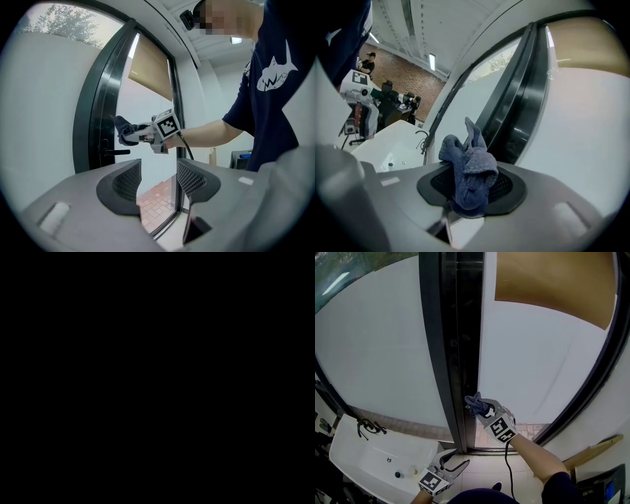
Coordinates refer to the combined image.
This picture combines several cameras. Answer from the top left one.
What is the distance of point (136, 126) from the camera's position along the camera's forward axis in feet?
0.921

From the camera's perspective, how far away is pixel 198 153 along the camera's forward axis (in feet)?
2.661

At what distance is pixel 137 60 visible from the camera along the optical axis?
506 mm

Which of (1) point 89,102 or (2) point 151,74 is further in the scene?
(2) point 151,74

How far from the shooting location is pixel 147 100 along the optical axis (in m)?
0.578

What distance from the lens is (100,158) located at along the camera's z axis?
0.277m

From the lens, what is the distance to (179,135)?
0.828ft

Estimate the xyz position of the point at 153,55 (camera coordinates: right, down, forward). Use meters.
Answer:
(-0.046, -0.772, 0.645)

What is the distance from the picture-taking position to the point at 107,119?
0.332 m

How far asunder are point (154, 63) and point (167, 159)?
3.332 ft

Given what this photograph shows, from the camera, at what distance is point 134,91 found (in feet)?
1.621

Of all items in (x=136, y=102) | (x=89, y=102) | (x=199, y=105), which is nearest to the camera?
(x=89, y=102)

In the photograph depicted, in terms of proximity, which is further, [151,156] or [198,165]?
[151,156]

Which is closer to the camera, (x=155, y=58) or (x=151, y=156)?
(x=151, y=156)

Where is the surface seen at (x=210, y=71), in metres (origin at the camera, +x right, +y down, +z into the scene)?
(1.018, -1.053, 1.072)

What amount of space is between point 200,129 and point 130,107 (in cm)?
41.6

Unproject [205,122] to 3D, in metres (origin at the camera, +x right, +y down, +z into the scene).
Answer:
(0.553, -0.040, 0.790)

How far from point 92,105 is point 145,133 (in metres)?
0.268

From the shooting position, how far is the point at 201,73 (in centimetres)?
116.6

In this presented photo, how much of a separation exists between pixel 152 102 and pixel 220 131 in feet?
1.734

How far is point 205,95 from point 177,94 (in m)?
0.632

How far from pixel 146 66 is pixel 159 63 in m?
0.260

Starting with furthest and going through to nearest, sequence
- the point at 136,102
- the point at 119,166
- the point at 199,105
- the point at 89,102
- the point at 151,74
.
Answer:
the point at 199,105, the point at 151,74, the point at 136,102, the point at 89,102, the point at 119,166
